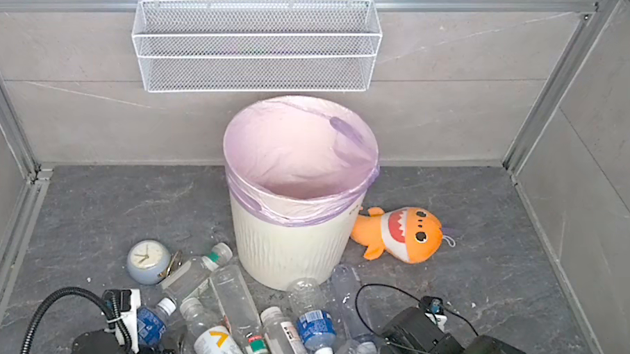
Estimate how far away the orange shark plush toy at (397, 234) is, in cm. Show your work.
True span ≈ 10.6 cm
Opposite edges: (396, 260), (398, 207)
Apparent span = √((398 − 396)² + (260 − 207)²) = 53 px
Focal length ≈ 510 px
Distance = focal length × true span ÷ apparent span = 510 × 10.6 ÷ 53 = 102.0 cm
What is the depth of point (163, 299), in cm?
95.2
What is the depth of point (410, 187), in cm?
118.7
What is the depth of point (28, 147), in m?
1.216
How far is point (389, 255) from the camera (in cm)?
103.7
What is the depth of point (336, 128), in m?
0.944
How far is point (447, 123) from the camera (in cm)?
117.8
